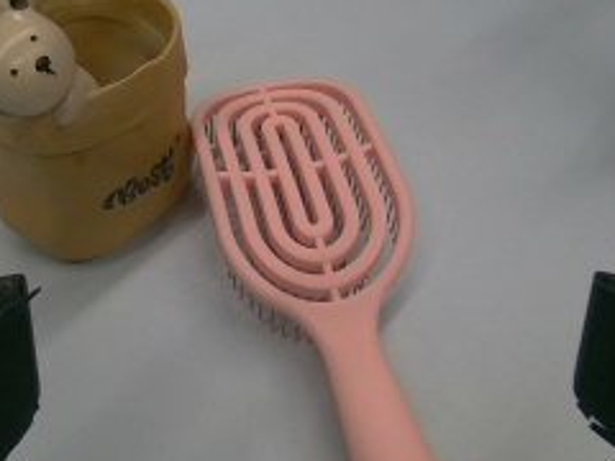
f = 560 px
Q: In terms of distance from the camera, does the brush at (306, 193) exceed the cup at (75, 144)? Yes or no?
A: yes
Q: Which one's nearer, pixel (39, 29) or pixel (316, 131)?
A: pixel (39, 29)
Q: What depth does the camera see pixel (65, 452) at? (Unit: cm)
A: 17 centimetres
